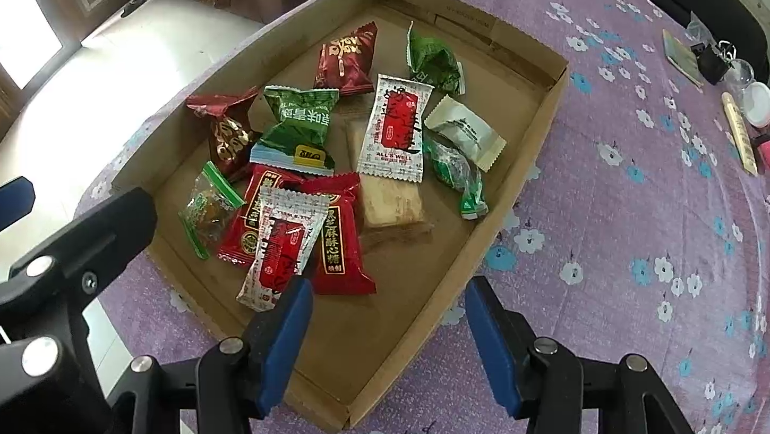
<question>Length of the stray packet at (x=450, y=118)?</question>
<answer>54 millimetres</answer>
<question>please estimate depth for the stray packet at (x=450, y=118)</question>
<answer>210 millimetres</answer>
<question>Say how far the cardboard box at (x=361, y=342) is from the stray packet at (x=450, y=118).</question>
<answer>149 millimetres</answer>
